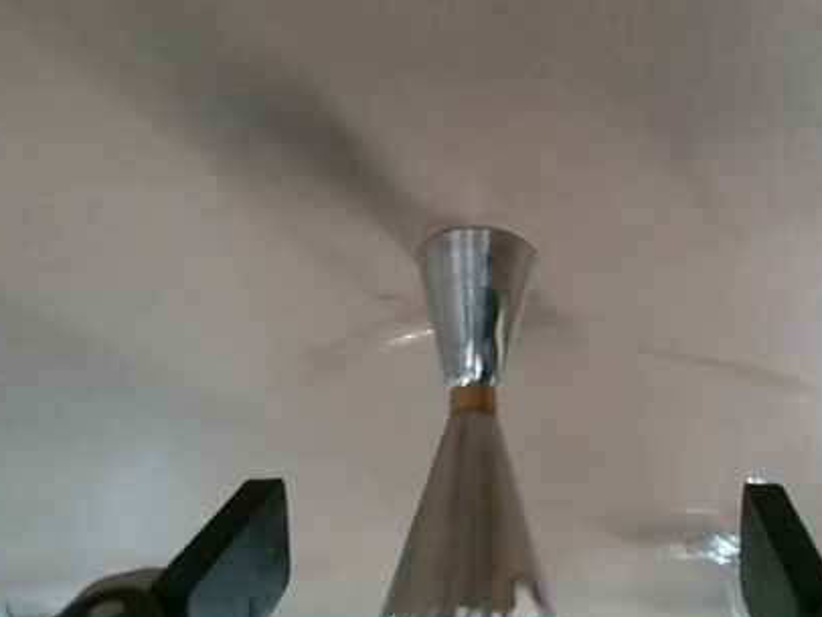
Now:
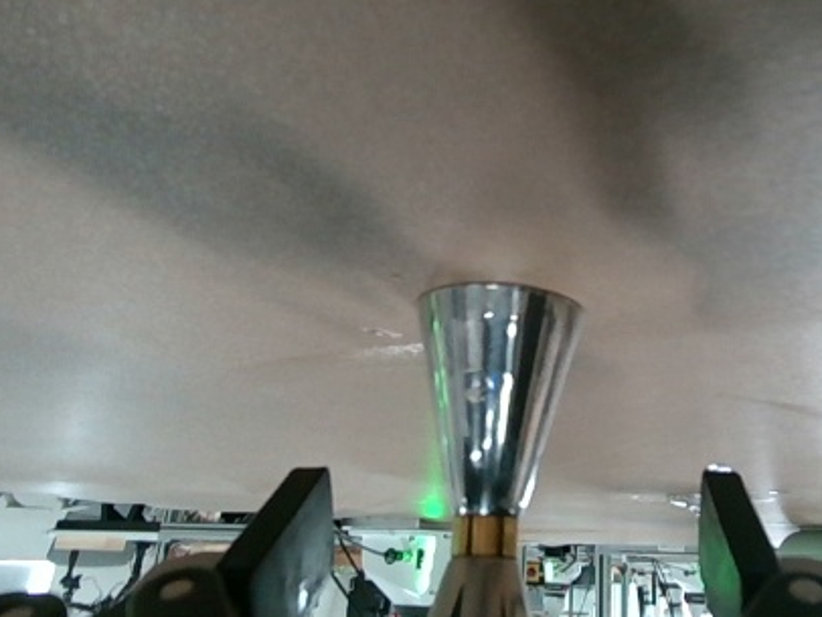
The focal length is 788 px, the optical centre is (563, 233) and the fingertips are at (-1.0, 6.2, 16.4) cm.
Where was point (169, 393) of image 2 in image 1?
[215, 419]
